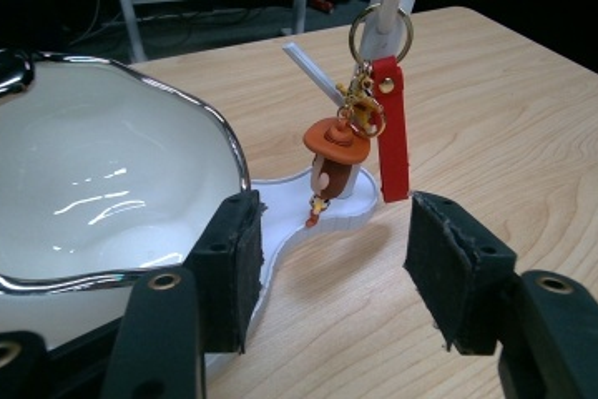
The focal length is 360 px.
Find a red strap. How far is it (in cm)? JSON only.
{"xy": [387, 75], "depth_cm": 17.9}
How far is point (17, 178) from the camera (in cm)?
17.8
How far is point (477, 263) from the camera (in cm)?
7.1
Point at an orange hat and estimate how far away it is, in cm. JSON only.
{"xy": [331, 138], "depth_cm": 19.3}
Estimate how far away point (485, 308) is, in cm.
7.4
